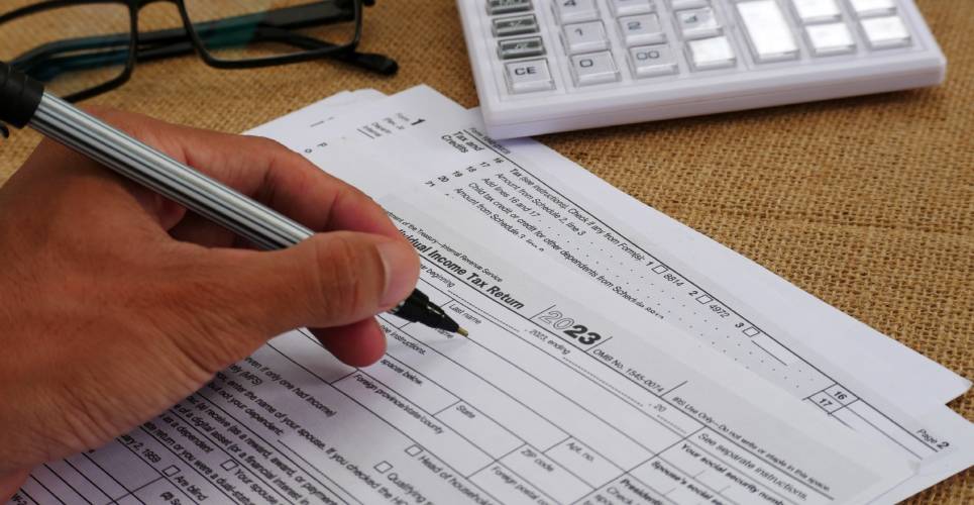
How far should the jaws open to grab the silver pen barrel @ (165, 176), in cm? Answer in a sentence.
It measures about 1 centimeter.
